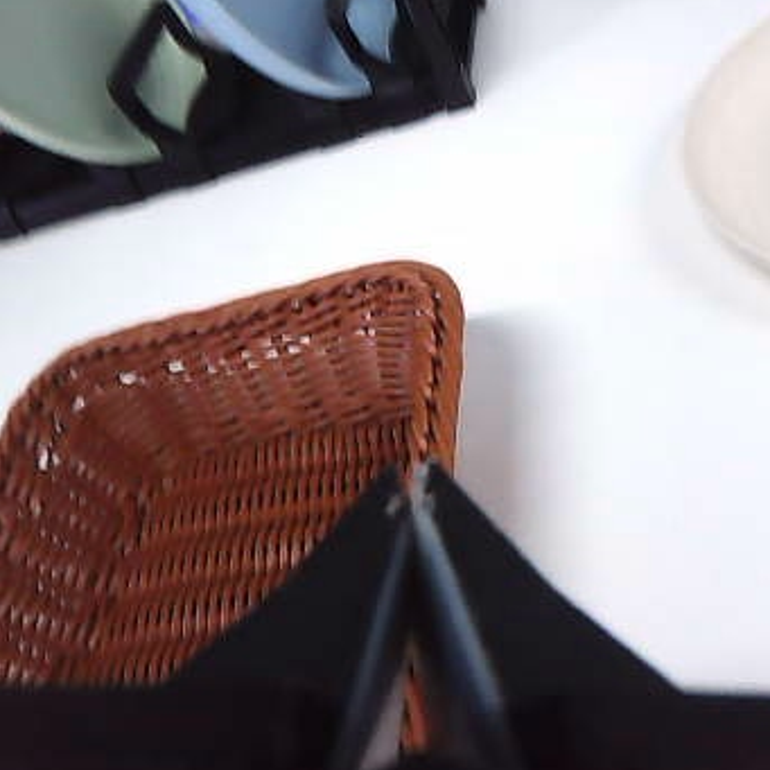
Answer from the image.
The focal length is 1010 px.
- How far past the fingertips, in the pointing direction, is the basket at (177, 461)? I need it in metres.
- 0.275 metres
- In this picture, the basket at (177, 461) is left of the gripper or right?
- Left
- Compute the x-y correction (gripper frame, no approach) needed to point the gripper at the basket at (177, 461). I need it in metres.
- 0.101 metres left; 0.151 metres down
